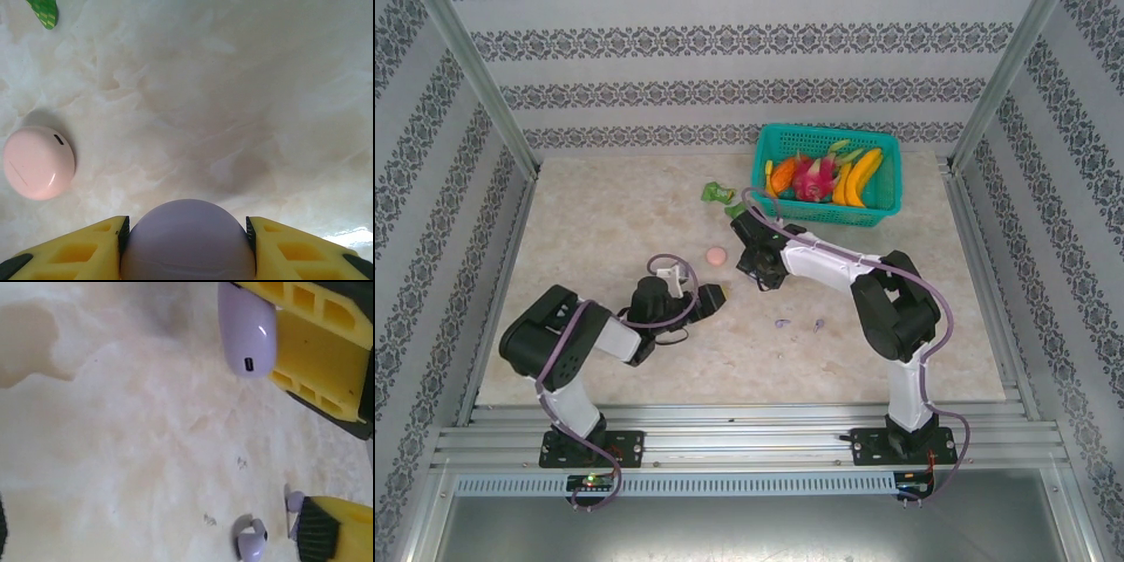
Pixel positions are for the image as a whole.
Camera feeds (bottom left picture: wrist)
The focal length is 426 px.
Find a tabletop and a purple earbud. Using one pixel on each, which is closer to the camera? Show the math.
Tabletop: pixel (80, 422), depth ≈ 14.6 cm
Purple earbud: pixel (249, 543), depth ≈ 21.5 cm
Compare the depths: 14.6 < 21.5
Closer to the camera: tabletop
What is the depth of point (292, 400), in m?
0.355
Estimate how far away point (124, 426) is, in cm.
16.6
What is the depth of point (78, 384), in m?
0.150
